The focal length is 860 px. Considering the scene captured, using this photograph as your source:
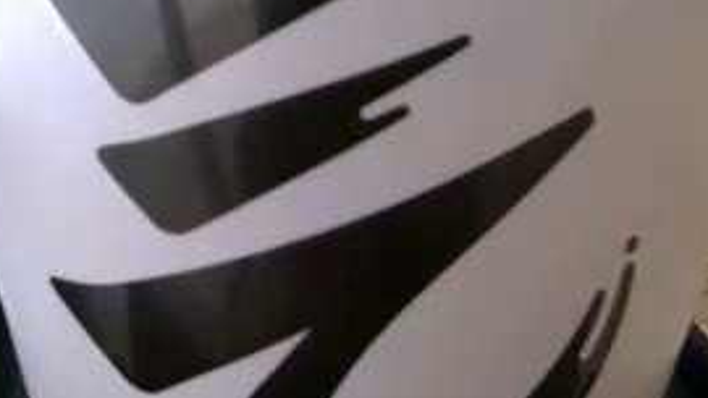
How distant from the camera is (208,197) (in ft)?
0.198

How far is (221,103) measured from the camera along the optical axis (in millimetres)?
59

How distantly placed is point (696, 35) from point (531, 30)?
1.3 cm

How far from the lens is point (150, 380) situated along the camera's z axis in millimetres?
67

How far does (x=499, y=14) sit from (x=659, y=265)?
0.085 feet

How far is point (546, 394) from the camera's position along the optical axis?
0.232 ft

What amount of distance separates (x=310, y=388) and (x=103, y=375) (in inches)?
0.70

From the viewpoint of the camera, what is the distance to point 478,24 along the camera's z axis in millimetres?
59

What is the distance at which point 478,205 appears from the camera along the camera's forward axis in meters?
0.063

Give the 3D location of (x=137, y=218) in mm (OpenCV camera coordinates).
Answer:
(-16, 1, 62)

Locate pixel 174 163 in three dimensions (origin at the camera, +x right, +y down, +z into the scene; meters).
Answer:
(-0.013, -0.002, 0.060)

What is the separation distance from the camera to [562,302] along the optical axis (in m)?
0.068

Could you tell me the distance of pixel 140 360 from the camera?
6.6cm

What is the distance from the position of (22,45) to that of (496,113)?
0.034 meters

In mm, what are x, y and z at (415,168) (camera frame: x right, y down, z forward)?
(4, -2, 61)

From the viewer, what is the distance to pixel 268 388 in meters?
0.066

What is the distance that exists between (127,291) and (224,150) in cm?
1.4
